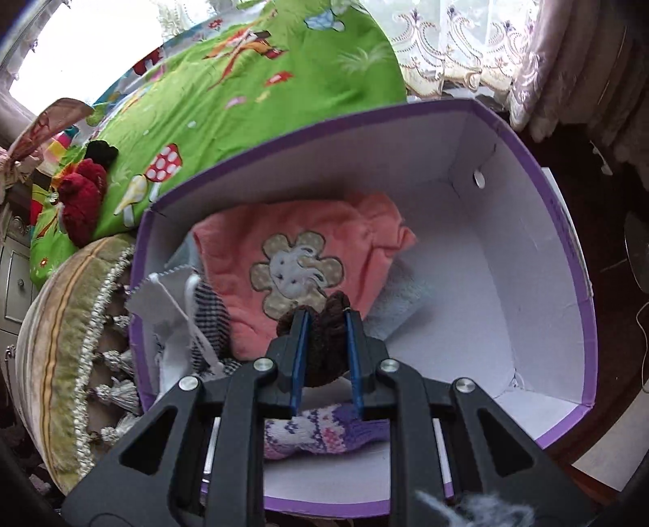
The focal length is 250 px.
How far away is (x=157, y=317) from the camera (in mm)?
131

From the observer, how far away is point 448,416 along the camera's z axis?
5.7 cm

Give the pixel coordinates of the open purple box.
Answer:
[568,227]

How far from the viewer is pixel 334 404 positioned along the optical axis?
16.2 centimetres

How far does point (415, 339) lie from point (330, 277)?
0.324 feet

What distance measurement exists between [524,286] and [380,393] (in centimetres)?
17.3

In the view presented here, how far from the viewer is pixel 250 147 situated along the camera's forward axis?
0.18 meters

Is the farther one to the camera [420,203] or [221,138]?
[420,203]

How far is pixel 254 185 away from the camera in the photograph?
0.20 m

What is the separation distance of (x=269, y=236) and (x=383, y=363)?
0.16m

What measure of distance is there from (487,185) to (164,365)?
1.013 feet

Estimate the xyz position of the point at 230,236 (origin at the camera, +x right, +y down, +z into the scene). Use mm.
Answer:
(-84, -13, 201)

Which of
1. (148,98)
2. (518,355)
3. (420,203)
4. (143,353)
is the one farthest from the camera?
(148,98)

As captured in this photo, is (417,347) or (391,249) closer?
(391,249)

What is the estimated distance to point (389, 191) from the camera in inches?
10.05

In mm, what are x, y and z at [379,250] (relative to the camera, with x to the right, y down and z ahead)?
(37, -1, 183)

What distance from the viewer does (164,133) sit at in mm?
238

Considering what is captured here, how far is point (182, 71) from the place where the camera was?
33.2 cm
